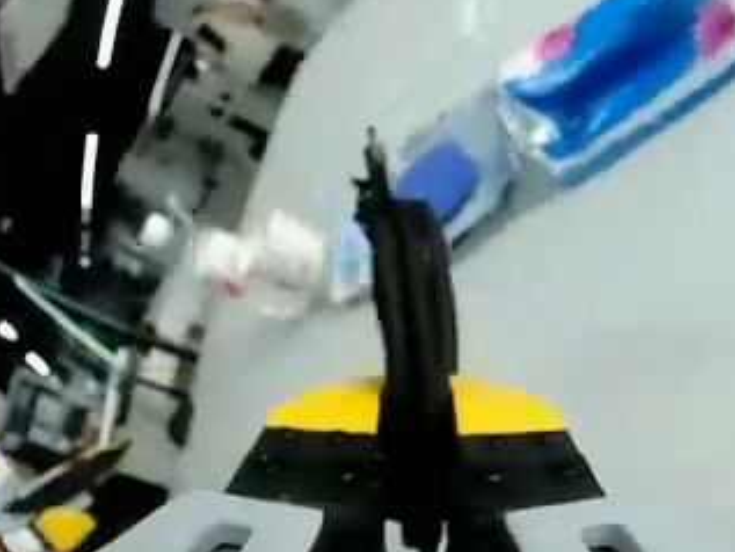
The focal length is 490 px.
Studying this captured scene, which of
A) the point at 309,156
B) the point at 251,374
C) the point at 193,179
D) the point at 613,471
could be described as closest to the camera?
the point at 613,471

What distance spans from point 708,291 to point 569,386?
70mm

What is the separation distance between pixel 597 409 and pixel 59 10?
4.193 meters

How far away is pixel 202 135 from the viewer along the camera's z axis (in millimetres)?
4722

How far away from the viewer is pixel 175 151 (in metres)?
4.914

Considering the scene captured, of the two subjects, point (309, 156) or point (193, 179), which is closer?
point (309, 156)

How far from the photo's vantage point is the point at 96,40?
386.2cm

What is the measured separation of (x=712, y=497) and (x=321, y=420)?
0.126 meters

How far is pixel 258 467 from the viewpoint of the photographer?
81 millimetres

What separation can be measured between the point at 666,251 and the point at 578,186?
0.221 feet

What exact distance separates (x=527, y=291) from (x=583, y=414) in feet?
0.240

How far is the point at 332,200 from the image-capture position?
54.5cm

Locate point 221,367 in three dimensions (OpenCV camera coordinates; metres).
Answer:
(-0.222, 0.148, 0.727)

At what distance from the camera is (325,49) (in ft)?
3.264

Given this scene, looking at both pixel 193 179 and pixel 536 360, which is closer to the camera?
pixel 536 360

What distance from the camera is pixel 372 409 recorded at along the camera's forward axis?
0.327 ft

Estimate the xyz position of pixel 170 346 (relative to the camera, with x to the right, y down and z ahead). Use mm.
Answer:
(-427, 171, 1013)

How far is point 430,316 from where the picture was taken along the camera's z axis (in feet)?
0.336

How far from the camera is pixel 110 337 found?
96.9cm

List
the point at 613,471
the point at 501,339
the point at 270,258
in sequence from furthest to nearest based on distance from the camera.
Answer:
the point at 270,258, the point at 501,339, the point at 613,471

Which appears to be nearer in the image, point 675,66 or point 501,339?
point 675,66

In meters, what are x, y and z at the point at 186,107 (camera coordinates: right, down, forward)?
(-1.846, -1.599, 4.480)

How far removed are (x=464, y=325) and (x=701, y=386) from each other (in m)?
0.141
